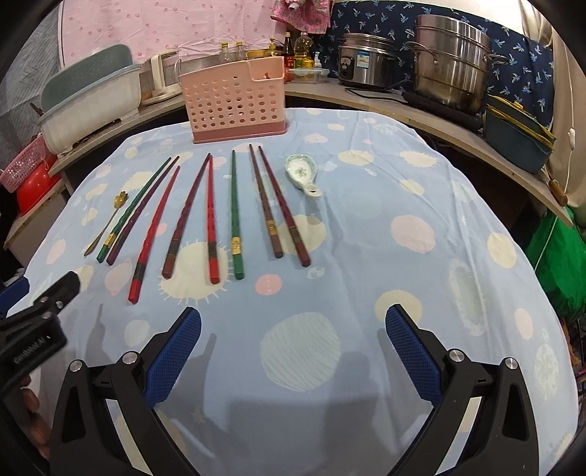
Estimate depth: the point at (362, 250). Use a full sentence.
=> From where the picture was taken, the point at (362, 250) is about 18.2 centimetres away.
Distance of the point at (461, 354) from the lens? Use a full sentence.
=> Looking through the camera, the point at (461, 354) is about 6.1 centimetres away.
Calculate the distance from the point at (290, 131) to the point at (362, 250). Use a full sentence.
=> The direct distance between the point at (290, 131) and the point at (362, 250) works out to 30.4 centimetres.
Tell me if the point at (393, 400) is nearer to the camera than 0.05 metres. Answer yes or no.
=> No
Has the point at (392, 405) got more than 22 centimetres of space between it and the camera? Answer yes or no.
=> No
